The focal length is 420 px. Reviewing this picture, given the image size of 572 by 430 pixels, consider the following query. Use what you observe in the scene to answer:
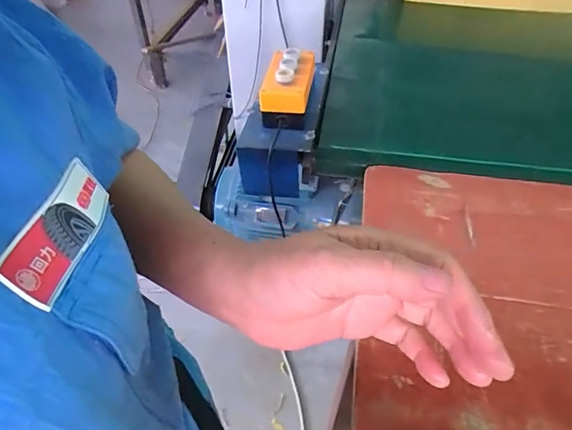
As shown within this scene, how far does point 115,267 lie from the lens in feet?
0.671

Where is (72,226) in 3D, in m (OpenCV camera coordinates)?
(-0.096, 0.005, 0.190)

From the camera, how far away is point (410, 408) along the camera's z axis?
39.4cm

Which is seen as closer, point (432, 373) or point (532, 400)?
point (432, 373)

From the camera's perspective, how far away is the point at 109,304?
0.193 metres

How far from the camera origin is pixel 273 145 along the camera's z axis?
668mm

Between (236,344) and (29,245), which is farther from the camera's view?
(236,344)

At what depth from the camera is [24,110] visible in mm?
188

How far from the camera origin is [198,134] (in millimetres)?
1536

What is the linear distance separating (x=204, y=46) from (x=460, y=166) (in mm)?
1685

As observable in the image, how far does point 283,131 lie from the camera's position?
672 mm

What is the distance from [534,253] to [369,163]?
26.7 cm

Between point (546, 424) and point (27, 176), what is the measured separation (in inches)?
18.11

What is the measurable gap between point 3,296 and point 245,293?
4.33 inches

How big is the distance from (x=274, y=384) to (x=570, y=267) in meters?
0.930

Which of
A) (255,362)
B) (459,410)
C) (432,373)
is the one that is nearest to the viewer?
(432,373)

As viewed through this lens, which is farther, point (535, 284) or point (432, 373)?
point (535, 284)

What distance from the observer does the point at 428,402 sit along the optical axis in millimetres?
399

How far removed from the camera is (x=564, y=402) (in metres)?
0.406

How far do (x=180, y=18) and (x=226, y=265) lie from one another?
8.713 feet

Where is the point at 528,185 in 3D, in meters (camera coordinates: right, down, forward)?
(0.362, -0.044, 0.630)

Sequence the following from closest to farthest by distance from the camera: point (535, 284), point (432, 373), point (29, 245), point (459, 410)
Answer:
1. point (29, 245)
2. point (432, 373)
3. point (459, 410)
4. point (535, 284)

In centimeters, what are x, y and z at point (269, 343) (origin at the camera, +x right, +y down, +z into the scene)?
(-1.0, 7.7, 25.1)
